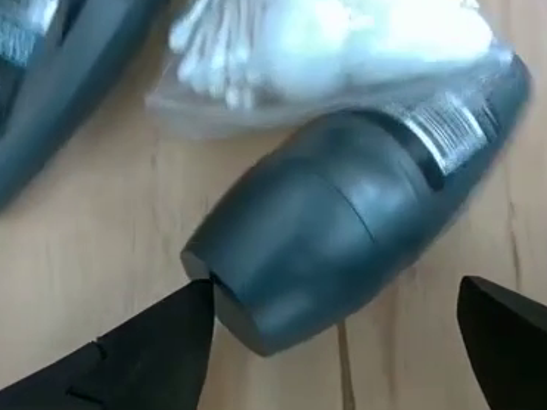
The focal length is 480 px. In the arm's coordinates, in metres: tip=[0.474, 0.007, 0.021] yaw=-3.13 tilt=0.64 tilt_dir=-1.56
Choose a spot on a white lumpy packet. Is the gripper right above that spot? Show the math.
White lumpy packet: at (301, 40)
Going straight down, the gripper lands at: (347, 304)
Gap right in the image ~ -0.010 m
Gap up in the image ~ 0.062 m
Image right, in the arm's axes = (cos(yaw), sin(yaw)) = (cos(-3.13), sin(-3.13)) = (-1.000, -0.012)
Image up, in the arm's axes = (-sin(yaw), cos(yaw)) = (0.012, -1.000)
Move = gap right * image right + gap up * image up = -0.010 * (-1.000, -0.012) + 0.062 * (0.012, -1.000) = (0.011, -0.062) m
New position = tip + move = (0.474, 0.007) + (0.011, -0.062) = (0.485, -0.055) m
Distance to move = sqrt(0.011**2 + (-0.062)**2) = 0.063 m
Lined up (within 0.02 m)? 0.063 >= 0.02, so no
